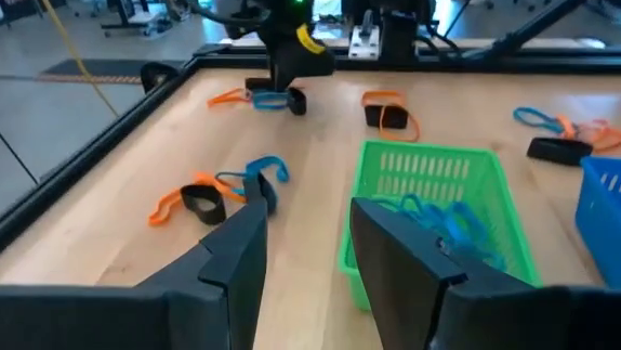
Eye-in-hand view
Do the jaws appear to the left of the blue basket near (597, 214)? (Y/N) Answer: Y
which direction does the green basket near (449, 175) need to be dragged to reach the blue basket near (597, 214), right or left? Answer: right
